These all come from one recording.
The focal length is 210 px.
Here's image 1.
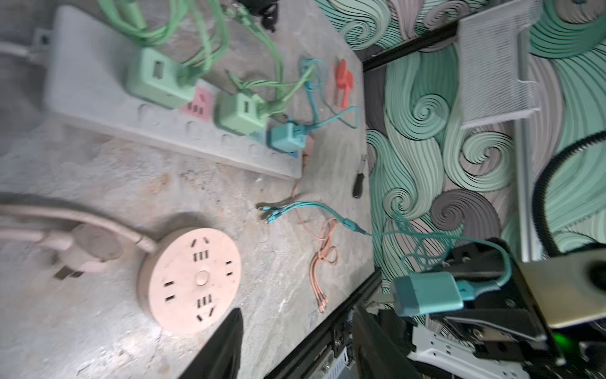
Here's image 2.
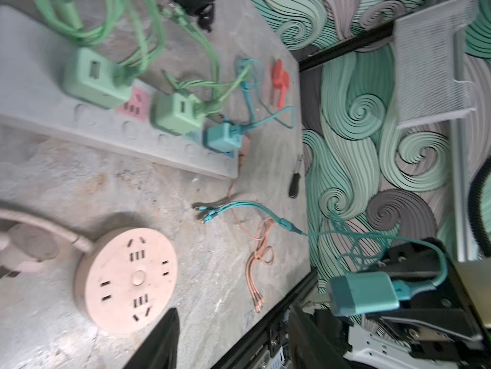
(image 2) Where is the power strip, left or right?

left

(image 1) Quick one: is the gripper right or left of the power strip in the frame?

right

